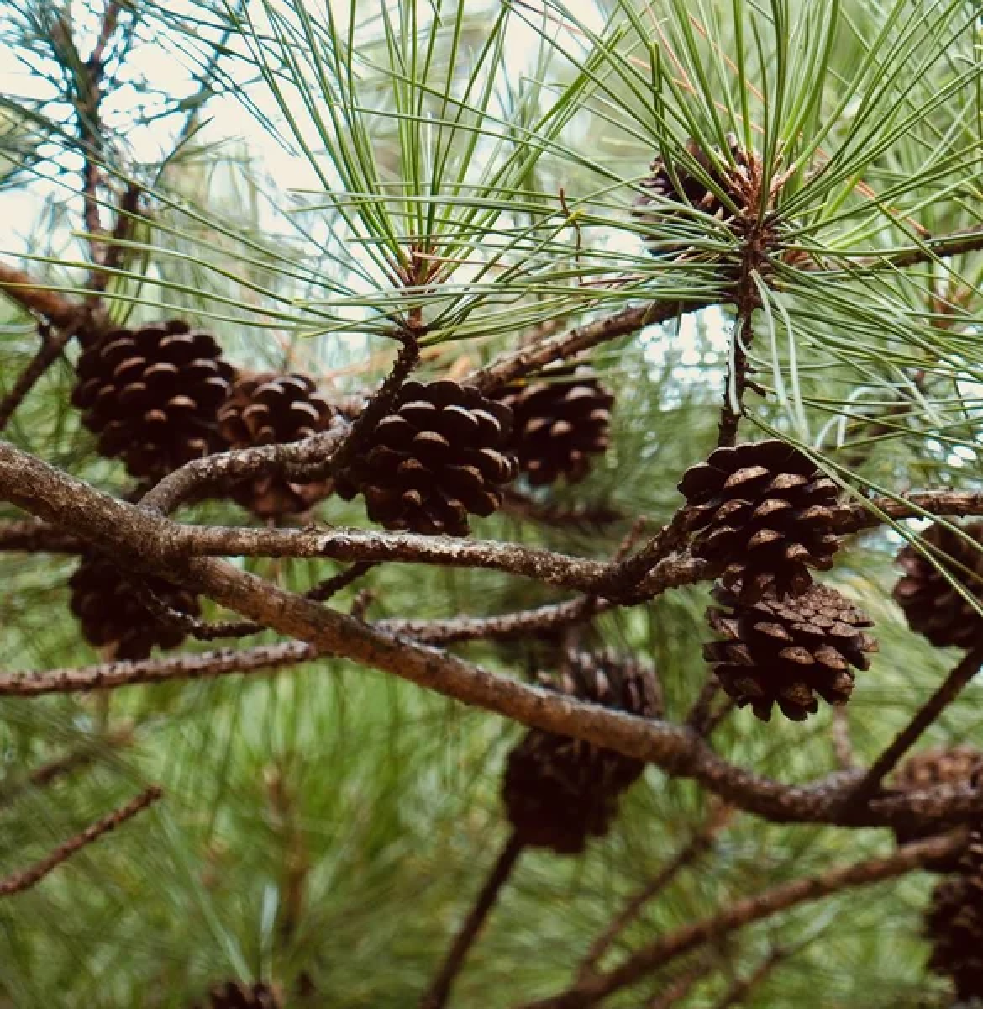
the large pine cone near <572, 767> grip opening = 5.1 centimeters
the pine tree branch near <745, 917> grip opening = 1.1 centimeters
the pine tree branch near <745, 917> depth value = 90.8 centimeters
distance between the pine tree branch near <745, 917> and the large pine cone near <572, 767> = 10.9 centimeters
